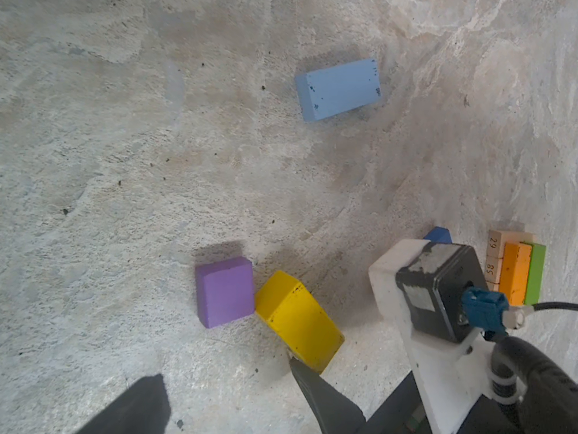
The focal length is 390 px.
**Which is it for the green brick at (536, 248) to reach the light-blue brick at (336, 89): farther from the camera, or closer to it?**
Closer

**Assess: is the purple cube at (224, 279) narrow enough for a finger spread of 1.7 centimetres?**
No

**In terms of the image's left and right, which way does the light-blue brick at (336, 89) go to reach the green brick at (536, 248)?**
Right

**To bring the green brick at (536, 248) to the purple cube at (224, 279), should the robot move it toward the left or the right side of the image?**
Left

**The green brick at (536, 248) doesn't move. Which way, right or left, does the yellow brick at (290, 308) need to travel in the image to reach it?**
Right

**If the green brick at (536, 248) is the reference, is the purple cube at (224, 279) farther from the camera or closer?**
Closer

**Going by the picture alone, is the light-blue brick at (336, 89) up or down from the green brick at (536, 248)? One word.**
Up

